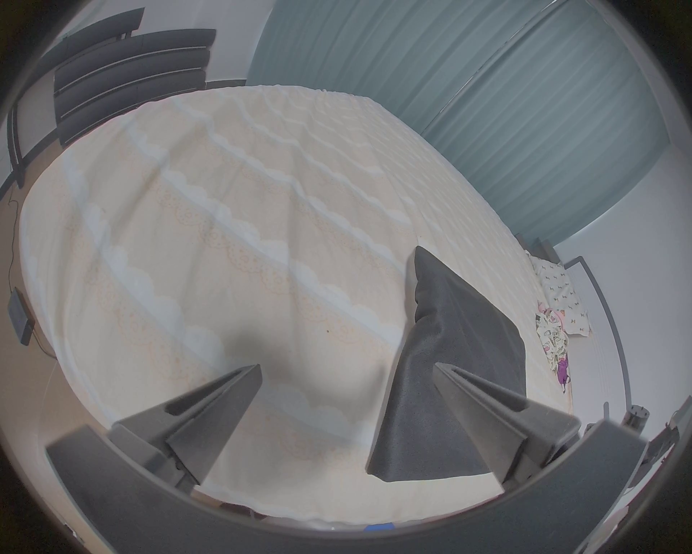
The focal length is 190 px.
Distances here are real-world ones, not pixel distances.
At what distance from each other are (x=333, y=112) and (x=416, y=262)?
16.51 inches

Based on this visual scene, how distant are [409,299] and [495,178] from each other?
1712mm

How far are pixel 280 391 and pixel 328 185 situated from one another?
0.20 m

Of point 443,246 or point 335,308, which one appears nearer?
point 335,308

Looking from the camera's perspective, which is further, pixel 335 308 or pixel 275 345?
pixel 335 308

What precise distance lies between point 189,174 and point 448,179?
0.78 m

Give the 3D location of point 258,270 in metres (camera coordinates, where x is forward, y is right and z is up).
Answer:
(0.117, -0.058, 0.004)

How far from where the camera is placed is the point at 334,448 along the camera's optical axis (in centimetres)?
8.9

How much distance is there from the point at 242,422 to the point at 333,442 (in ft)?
0.18

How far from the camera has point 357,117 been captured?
1.380 ft

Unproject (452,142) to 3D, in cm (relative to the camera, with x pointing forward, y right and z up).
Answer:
(110.2, 80.8, 101.5)

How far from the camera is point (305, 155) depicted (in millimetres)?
209

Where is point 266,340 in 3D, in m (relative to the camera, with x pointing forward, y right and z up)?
(0.101, -0.046, -0.037)

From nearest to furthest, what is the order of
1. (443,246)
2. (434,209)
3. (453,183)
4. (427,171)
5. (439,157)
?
(443,246) → (434,209) → (427,171) → (453,183) → (439,157)

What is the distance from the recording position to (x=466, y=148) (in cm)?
109.0

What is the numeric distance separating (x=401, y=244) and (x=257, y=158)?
0.19 metres

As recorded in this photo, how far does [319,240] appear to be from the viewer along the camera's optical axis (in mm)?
155

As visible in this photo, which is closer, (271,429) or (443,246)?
(271,429)

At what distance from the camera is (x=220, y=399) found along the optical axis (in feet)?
0.18

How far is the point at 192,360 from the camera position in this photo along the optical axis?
76mm

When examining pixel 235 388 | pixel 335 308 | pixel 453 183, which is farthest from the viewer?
pixel 453 183

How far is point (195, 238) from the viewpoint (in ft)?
0.34

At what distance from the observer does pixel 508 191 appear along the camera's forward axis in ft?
3.83
